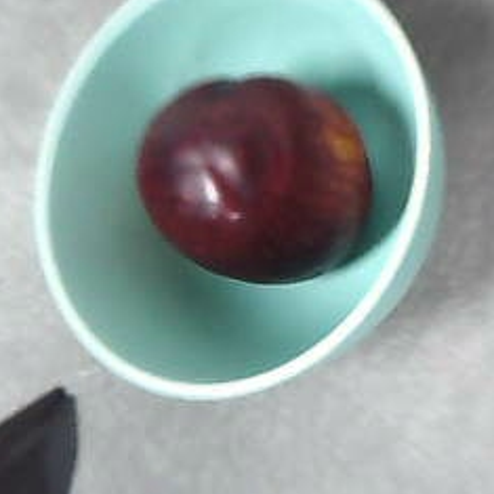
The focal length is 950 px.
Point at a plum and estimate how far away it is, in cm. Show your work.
Location: (253, 177)
Edges: (140, 189), (370, 172)
Apparent size = √((370 - 140)² + (189 - 172)²) = 231 px
Real size ≈ 6.4 cm
Depth = focal length × real size / apparent size = 950 × 6.4 / 231 = 26.3 cm
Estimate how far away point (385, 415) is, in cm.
27.2
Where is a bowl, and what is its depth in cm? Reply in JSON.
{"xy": [114, 276], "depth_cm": 27.6}
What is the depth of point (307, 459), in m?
0.279
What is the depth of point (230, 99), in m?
0.250
